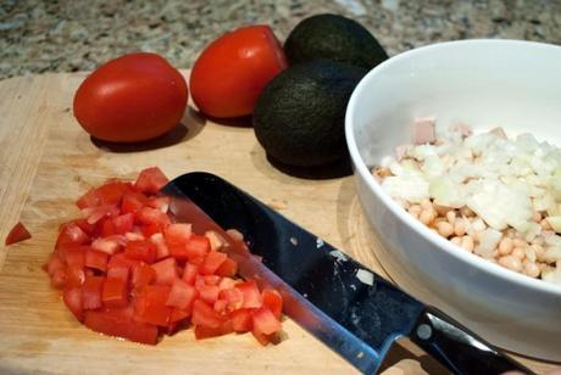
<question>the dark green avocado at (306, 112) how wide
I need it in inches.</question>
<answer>2.9</answer>
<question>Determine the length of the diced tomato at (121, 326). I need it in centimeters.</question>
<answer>4.0</answer>
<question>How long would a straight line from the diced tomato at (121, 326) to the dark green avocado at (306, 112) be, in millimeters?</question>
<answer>175</answer>
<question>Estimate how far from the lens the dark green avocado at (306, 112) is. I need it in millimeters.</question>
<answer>641</answer>
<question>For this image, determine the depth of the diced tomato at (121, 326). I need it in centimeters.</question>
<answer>57.2</answer>
